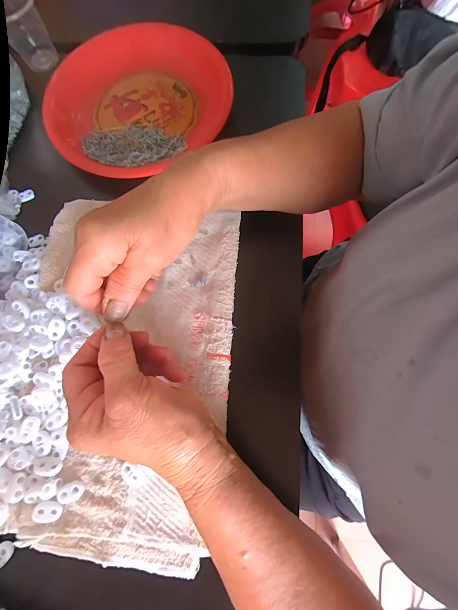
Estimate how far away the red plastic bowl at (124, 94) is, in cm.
34.6
